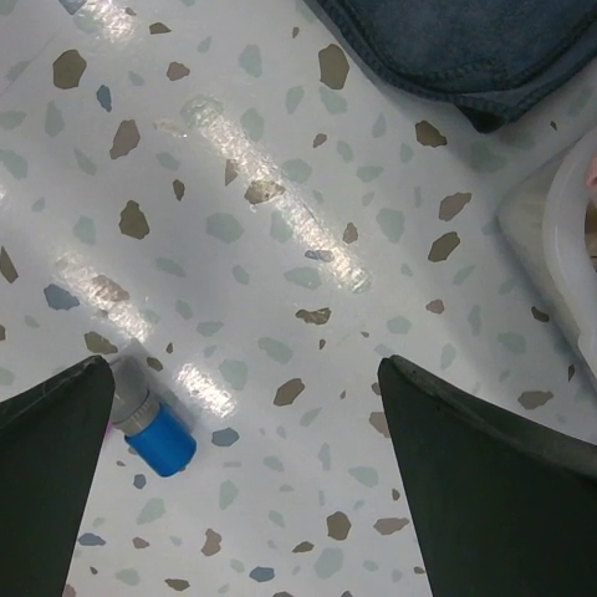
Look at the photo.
is the dark blue cloth located at 489,56 farther from the camera than the white basket located at 555,199 or closer? one word please

Farther.

If the robot's other arm moved the dark blue cloth located at 489,56 into line with this gripper, toward which side of the image would it move it?

Left.

With the white basket located at 555,199 held still, would the gripper need to move right to line up with it?

Yes.

which way does the dark blue cloth located at 489,56 move in the image to get to the white basket located at 555,199, up or down?

Down.

